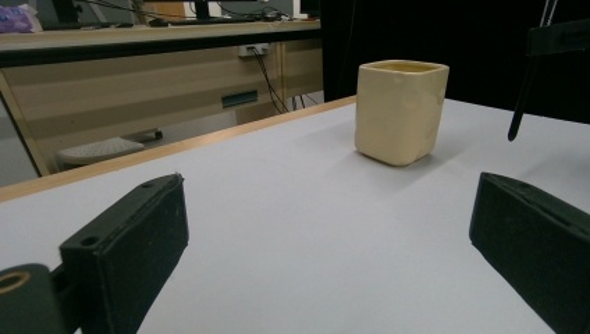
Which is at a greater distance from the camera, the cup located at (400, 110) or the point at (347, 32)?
The point at (347, 32) sits farther back.
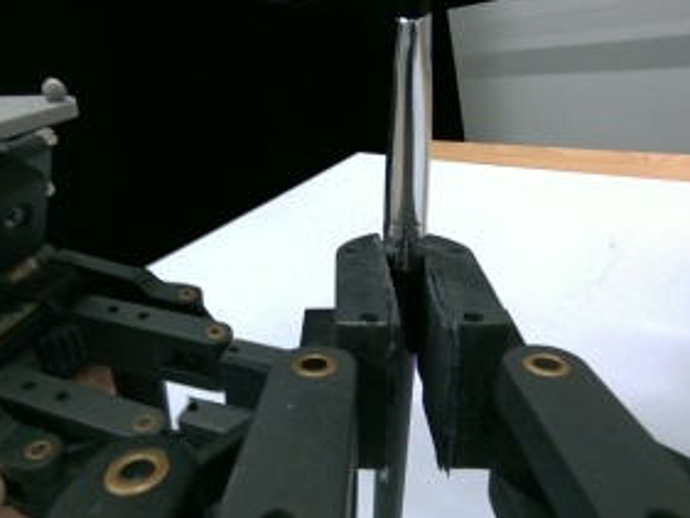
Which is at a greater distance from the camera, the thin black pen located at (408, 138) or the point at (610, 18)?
The point at (610, 18) sits farther back.
